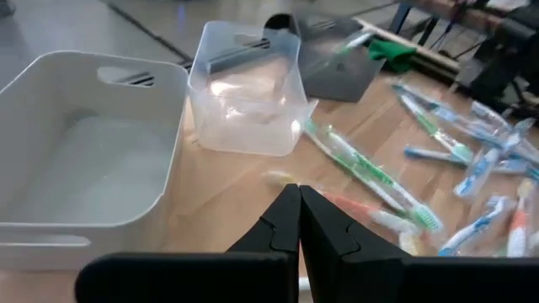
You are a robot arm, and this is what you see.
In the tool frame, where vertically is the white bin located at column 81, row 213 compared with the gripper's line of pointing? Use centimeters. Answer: down 7.6
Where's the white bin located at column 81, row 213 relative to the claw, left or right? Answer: left
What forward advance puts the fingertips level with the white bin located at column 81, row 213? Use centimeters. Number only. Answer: 10.9
